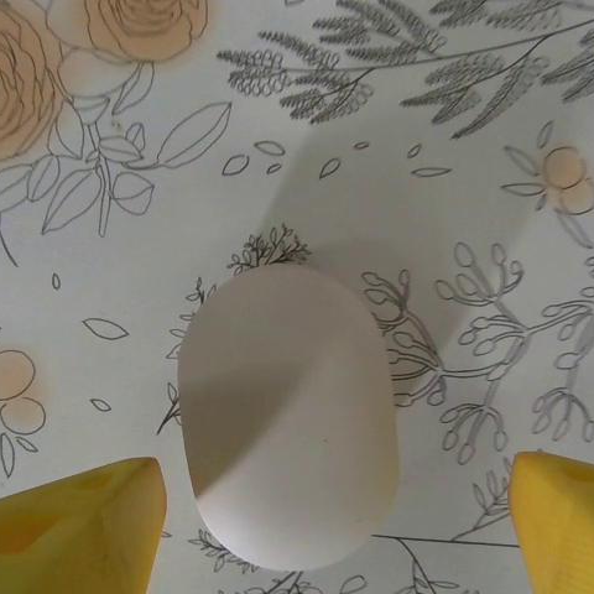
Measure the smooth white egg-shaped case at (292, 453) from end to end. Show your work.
Real size ≈ 6.0 cm
Endpoints: (268, 265), (308, 569)
Size in pixels = √((308 - 268)² + (569 - 265)²) = 307 px
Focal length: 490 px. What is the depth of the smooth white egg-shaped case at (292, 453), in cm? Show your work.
Depth = focal length × real size / size in pixels = 490 × 6.0 / 307 = 9.6 cm
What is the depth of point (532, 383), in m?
0.120
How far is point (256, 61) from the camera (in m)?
0.109
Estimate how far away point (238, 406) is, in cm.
8.9
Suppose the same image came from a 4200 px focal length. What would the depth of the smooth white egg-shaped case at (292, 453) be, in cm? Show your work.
Depth = focal length × real size / size in pixels = 4200 × 6.0 / 307 = 82.1 cm
